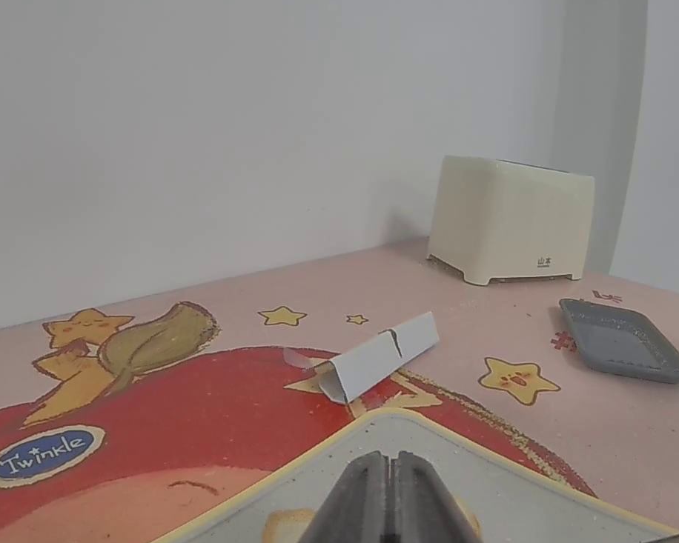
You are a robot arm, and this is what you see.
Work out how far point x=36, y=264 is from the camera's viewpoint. 27.8 cm
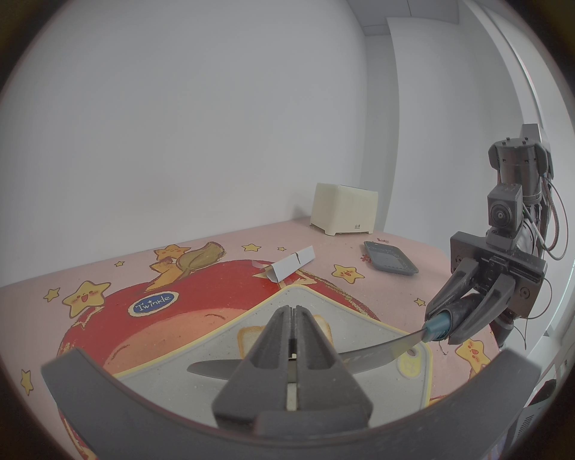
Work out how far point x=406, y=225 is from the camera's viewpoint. 110.3 cm
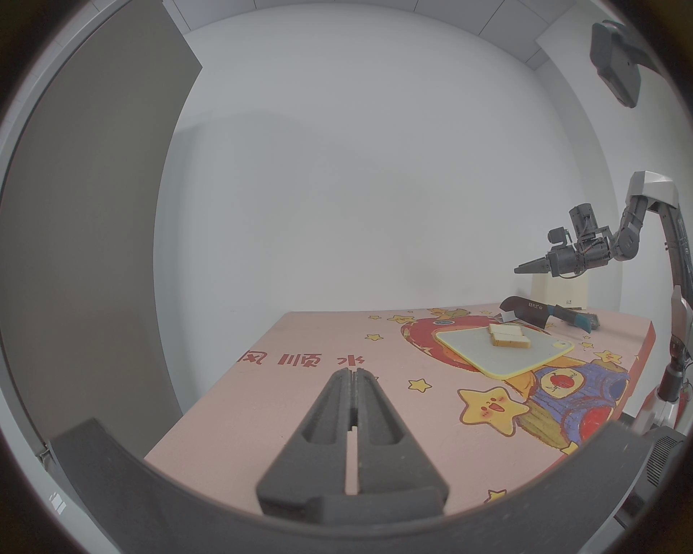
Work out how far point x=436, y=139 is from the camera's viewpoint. 62.3 cm
